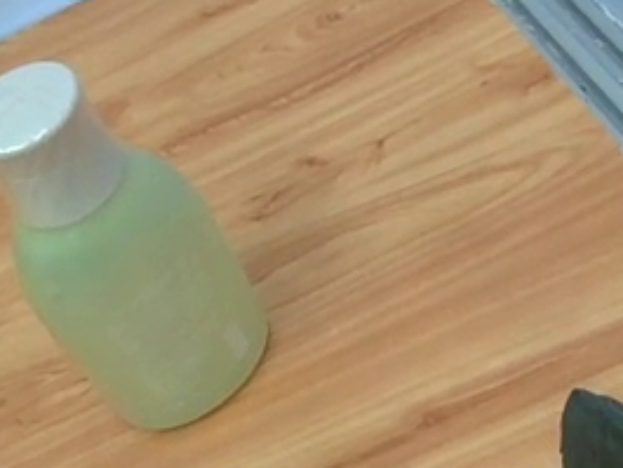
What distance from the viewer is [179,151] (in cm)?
60.9

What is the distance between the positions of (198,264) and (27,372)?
0.16 metres

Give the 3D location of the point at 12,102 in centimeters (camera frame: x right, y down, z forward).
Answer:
(-11.0, -4.8, 36.9)

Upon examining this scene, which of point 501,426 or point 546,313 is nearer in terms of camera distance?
point 501,426

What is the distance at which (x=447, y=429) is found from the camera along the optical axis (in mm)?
440

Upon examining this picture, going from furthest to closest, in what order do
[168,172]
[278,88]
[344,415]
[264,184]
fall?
[278,88]
[264,184]
[344,415]
[168,172]

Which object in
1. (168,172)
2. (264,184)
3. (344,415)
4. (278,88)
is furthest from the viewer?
(278,88)

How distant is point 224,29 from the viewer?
26.56 inches

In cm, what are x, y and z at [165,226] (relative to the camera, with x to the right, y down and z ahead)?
(-5.9, -0.2, 40.3)

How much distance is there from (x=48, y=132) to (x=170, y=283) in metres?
0.09

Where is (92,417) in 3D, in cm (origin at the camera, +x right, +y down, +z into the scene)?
(-11.1, 9.3, 49.9)

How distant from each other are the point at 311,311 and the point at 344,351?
31mm

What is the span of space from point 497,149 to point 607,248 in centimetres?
8.9

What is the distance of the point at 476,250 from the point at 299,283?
0.295 ft

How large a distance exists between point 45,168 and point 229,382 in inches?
6.04

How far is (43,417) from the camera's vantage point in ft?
1.66

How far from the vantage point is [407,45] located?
0.61 meters

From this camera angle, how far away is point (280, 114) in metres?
0.60

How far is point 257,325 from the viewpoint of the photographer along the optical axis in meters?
0.48

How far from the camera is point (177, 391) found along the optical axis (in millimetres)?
457

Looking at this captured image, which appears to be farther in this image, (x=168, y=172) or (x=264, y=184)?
(x=264, y=184)

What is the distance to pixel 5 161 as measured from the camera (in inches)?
14.04
